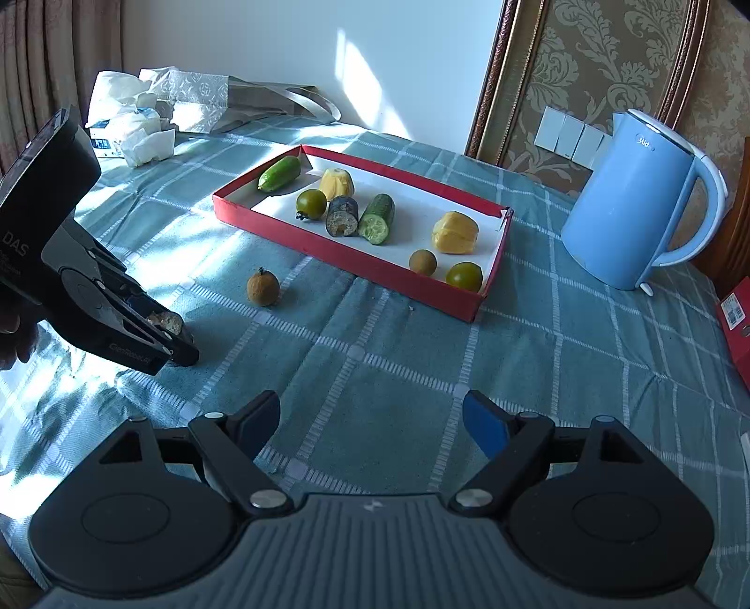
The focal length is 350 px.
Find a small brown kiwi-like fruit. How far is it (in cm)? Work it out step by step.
Position in the image: (264, 284)
Endpoints: (251, 276), (275, 301)
Size in pixels = sqrt((275 - 251)^2 + (301 - 276)^2) = 35 px
Physical size: about 3.1 cm
Depth = focal length * physical size / size in pixels = 350 * 3.1 / 35 = 31.0 cm
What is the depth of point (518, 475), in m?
0.062
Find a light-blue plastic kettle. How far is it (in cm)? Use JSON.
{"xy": [621, 225], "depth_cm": 35.8}
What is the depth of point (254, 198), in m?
0.408
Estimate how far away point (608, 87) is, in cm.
45.7
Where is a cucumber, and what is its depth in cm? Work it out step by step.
Position in the image: (376, 220)
Endpoints: (364, 211), (391, 225)
Size in pixels = sqrt((391 - 364)^2 + (225 - 211)^2) = 30 px
Physical size: about 3.1 cm
Depth = focal length * physical size / size in pixels = 350 * 3.1 / 30 = 36.2 cm
